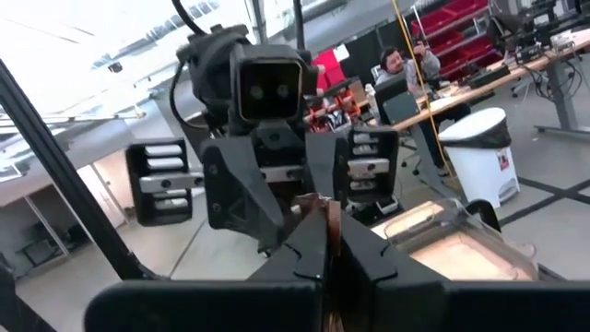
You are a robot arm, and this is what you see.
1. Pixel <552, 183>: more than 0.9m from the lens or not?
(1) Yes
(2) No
1
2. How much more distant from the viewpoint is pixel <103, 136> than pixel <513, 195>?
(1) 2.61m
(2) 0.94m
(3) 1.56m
1
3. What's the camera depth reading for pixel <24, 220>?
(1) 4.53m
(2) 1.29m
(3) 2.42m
1
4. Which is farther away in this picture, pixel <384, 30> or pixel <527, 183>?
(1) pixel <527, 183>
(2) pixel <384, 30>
2
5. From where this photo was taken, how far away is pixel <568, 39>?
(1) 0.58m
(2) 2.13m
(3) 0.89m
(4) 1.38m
2
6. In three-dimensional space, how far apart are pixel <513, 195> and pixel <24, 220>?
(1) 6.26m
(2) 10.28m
1
